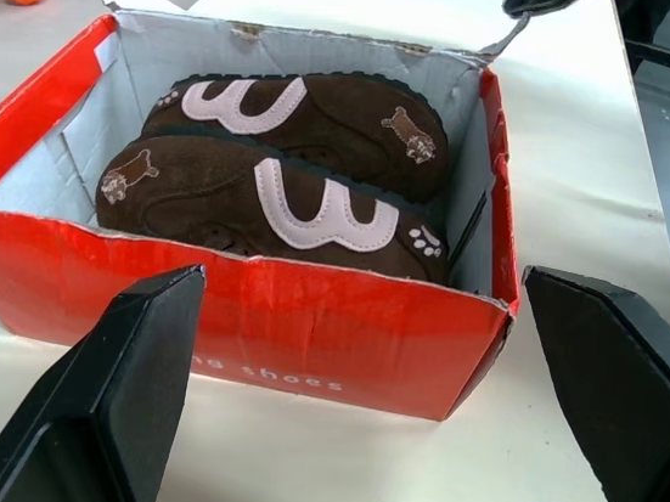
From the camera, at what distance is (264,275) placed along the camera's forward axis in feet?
0.483

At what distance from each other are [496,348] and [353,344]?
0.047 meters

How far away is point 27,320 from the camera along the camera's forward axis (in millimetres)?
191

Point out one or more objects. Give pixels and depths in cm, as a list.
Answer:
- box wall [242, 325]: 16.8 cm

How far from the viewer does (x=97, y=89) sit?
22.6 centimetres

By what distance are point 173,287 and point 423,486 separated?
0.138m

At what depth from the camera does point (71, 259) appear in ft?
0.503

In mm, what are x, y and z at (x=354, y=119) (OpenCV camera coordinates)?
(9, -61, 224)

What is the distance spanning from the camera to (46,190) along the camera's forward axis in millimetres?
201

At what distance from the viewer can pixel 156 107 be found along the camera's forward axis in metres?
0.239

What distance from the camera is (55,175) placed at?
0.206 m

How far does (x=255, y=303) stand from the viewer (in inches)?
6.20

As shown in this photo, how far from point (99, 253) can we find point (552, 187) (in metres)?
0.263

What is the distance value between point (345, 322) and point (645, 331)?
0.321 ft

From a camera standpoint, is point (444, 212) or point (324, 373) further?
point (444, 212)

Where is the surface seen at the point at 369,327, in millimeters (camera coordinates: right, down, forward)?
(11, 25, 158)

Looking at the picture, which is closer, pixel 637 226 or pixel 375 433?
pixel 375 433

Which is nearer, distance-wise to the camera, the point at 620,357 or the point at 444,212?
the point at 620,357
